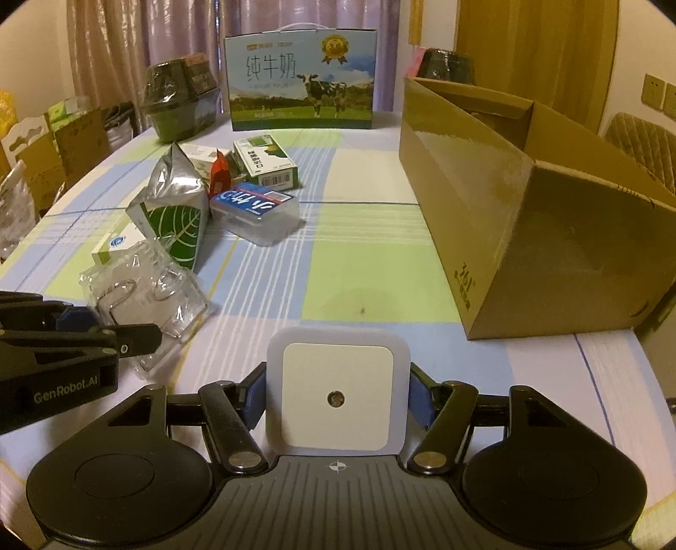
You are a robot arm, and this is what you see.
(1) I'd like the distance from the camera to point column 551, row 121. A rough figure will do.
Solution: 32cm
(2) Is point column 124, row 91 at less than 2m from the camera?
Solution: yep
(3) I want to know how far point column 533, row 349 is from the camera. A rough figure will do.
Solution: 20cm
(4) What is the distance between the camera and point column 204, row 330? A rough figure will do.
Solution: 21cm
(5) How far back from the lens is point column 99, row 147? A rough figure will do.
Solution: 99cm
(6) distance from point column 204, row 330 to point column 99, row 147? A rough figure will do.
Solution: 139cm
